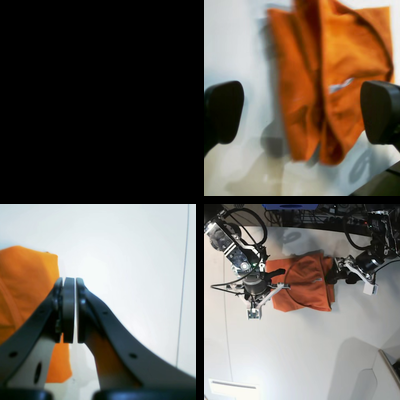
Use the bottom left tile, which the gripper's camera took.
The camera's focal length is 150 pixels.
From the camera, point (163,246) is more distant than point (80,289) by 133 mm.
From the camera, point (32,219) is more distant than point (106,369) by 126 mm.
The distance between the lens and point (60,378) is 194 mm.
